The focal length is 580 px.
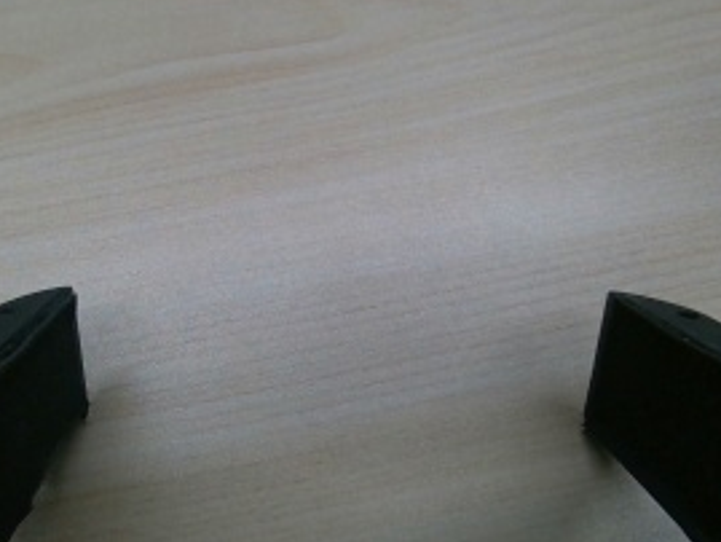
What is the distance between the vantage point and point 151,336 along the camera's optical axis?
4.02 inches

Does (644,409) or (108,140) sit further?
(108,140)

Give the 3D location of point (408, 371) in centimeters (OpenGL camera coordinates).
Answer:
(0.8, -1.8, -10.5)

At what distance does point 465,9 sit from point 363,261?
79 mm

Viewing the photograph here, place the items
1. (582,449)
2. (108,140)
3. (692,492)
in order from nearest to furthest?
(692,492)
(582,449)
(108,140)

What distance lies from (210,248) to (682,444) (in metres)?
0.082

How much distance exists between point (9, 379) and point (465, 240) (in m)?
0.085

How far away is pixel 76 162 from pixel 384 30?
80 millimetres

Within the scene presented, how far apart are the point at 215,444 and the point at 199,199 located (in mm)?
50

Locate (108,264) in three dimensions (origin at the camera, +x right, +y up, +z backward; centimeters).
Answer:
(-4.9, 0.1, -10.8)

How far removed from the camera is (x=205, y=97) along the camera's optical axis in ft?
0.430

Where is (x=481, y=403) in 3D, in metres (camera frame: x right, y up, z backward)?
(0.020, -0.023, -0.104)

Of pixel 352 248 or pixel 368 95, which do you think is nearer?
pixel 352 248

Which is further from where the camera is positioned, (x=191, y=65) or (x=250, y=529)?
(x=191, y=65)

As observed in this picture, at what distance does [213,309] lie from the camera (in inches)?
4.18

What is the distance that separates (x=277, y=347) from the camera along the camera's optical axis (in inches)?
4.10

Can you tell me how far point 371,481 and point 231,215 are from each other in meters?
0.058

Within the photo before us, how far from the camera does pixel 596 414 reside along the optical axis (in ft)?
0.325

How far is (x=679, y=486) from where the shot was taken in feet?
0.261

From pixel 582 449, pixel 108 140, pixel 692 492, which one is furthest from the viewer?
pixel 108 140

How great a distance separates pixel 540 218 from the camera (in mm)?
124

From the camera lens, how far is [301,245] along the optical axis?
0.115m

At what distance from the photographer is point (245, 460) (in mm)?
94
